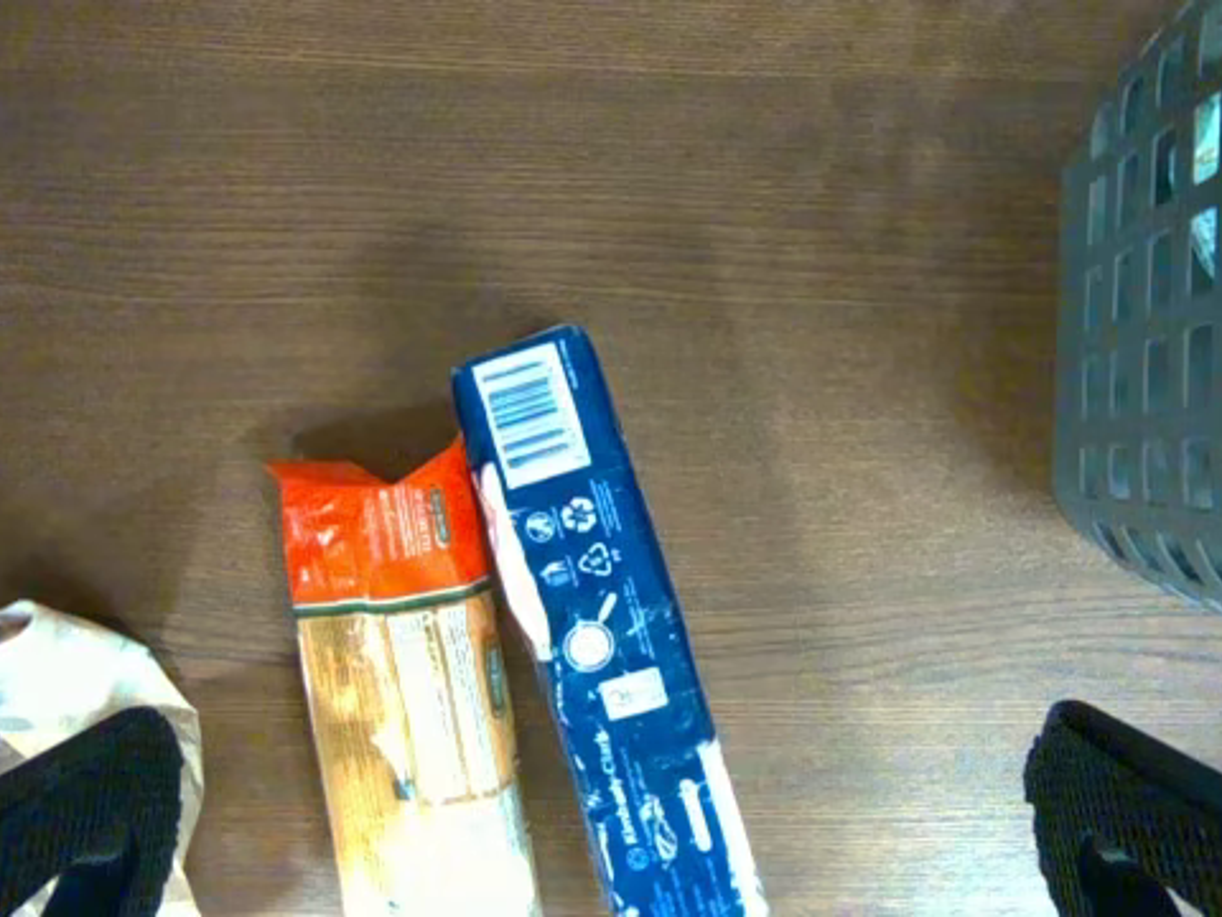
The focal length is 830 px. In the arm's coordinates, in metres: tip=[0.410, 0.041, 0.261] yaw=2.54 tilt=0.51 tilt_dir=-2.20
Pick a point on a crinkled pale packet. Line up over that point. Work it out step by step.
Crinkled pale packet: at (21, 673)
Where the gripper would land: (616, 583)
Gap right in the image ≈ -0.218 m
Gap up in the image ≈ -0.037 m
Image right, in the arm's axes = (cos(yaw), sin(yaw)) = (cos(2.54), sin(2.54)) = (-0.824, 0.566)
Image up, in the arm's axes = (-sin(yaw), cos(yaw)) = (-0.566, -0.824)
Move = gap right × image right + gap up × image up = -0.218 × (-0.824, 0.566) + (-0.037) × (-0.566, -0.824) = (0.201, -0.093) m
Target = tip + move = (0.410, 0.041) + (0.201, -0.093) = (0.611, -0.052) m
Distance to move = √(0.201² + (-0.093)²) = 0.221 m
Lined up already (within 0.02 m)? 0.221 ≥ 0.02, so no
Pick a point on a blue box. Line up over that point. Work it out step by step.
Blue box: at (591, 599)
Where the gripper would land: (616, 583)
Gap right in the image ≈ -0.008 m
Gap up in the image ≈ -0.006 m
Image right, in the arm's axes = (cos(yaw), sin(yaw)) = (cos(2.54), sin(2.54)) = (-0.824, 0.566)
Image up, in the arm's axes = (-sin(yaw), cos(yaw)) = (-0.566, -0.824)
Move = gap right × image right + gap up × image up = -0.008 × (-0.824, 0.566) + (-0.006) × (-0.566, -0.824) = (0.010, 0.000) m
Target = tip + move = (0.410, 0.041) + (0.010, 0.000) = (0.420, 0.041) m
Distance to move = √(0.010² + 0.000²) = 0.010 m
Lined up already (within 0.02 m)? 0.010 < 0.02, so yes
